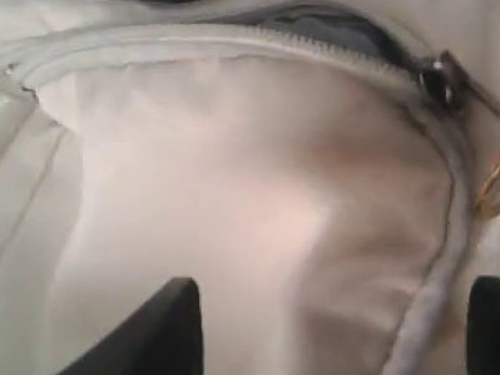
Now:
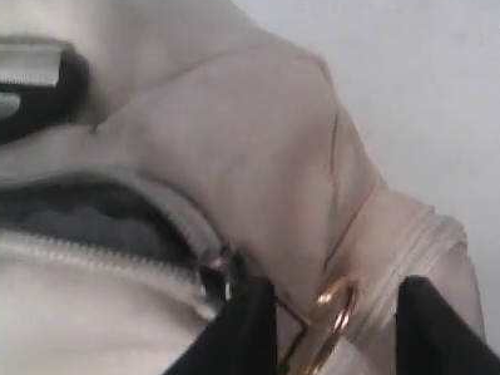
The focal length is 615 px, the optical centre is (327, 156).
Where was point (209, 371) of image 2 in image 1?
on the gripper
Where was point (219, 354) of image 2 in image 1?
on the gripper
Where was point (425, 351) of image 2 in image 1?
on the gripper
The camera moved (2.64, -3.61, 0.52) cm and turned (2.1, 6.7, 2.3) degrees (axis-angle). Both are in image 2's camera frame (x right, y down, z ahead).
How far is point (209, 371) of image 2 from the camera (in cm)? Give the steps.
Match in image 1: it moves with the camera, so can't triangulate
Depth ≈ 8.3 cm
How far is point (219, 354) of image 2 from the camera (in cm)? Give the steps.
Match in image 1: it moves with the camera, so can't triangulate
Depth ≈ 8.7 cm
